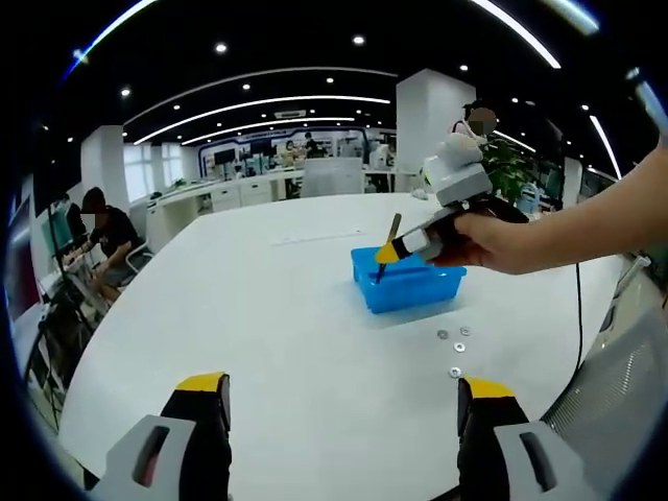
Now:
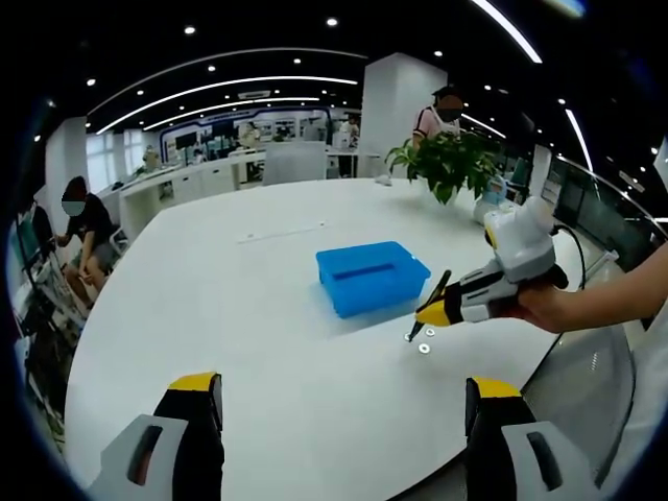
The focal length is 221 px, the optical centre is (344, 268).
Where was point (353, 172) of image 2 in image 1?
[390, 190]
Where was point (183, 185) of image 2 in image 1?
[222, 198]
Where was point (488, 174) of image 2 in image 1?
[521, 182]
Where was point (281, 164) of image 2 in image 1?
[318, 179]
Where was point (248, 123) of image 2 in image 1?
[286, 142]
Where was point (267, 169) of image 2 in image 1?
[305, 184]
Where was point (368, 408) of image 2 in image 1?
[395, 406]
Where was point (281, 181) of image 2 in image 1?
[318, 194]
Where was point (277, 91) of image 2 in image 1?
[312, 111]
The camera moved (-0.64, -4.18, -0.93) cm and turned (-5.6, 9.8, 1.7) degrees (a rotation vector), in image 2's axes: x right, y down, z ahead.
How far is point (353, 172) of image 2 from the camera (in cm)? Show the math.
In image 1: (390, 190)
Lens distortion: too large to triangulate
Depth by eye ≈ 350.9 cm
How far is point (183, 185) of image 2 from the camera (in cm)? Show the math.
In image 1: (222, 198)
Lens distortion: too large to triangulate
Depth by eye ≈ 182.0 cm
